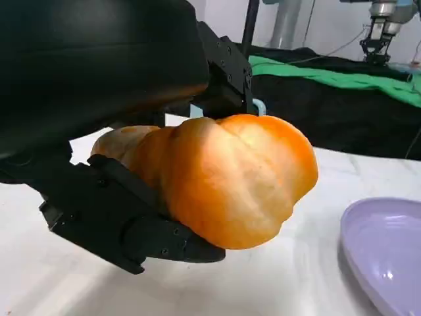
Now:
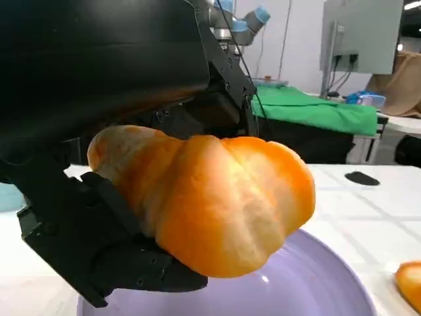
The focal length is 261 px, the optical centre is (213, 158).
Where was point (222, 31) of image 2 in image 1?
[382, 6]
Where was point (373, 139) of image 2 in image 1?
out of view
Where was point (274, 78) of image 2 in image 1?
[420, 63]
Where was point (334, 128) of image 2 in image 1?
out of view
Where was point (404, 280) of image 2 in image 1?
out of view
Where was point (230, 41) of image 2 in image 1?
[389, 18]
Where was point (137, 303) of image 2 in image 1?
[380, 275]
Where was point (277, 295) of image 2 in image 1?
out of view
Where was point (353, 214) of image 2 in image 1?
out of view
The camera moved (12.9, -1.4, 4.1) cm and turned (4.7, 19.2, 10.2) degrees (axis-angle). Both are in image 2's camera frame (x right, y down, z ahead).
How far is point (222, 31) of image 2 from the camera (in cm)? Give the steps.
In image 1: (382, 6)
Lens distortion: too large to triangulate
Depth: about 102.0 cm
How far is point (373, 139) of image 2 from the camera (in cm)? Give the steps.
In image 1: out of view, so can't triangulate
Depth: about 72.3 cm
